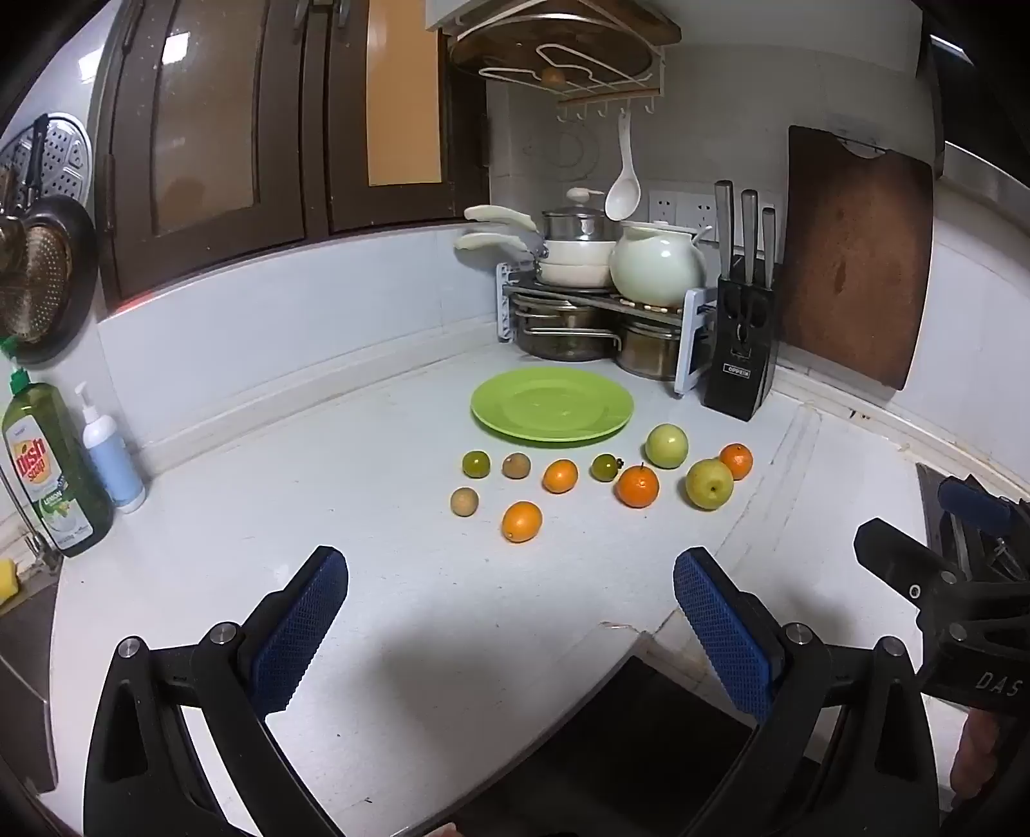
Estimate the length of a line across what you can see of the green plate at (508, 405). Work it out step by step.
Real size ≈ 22.1 cm
Opposite edges: (470, 406), (634, 406)
Size in pixels = 634 - 470 = 164 px
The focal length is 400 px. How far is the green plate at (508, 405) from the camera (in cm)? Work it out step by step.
Depth = focal length × real size / size in pixels = 400 × 22.1 / 164 = 53.9 cm
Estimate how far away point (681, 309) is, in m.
0.546
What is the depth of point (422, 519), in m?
0.369
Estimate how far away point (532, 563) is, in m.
0.320
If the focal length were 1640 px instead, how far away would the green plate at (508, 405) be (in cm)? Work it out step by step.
Depth = focal length × real size / size in pixels = 1640 × 22.1 / 164 = 221.0 cm
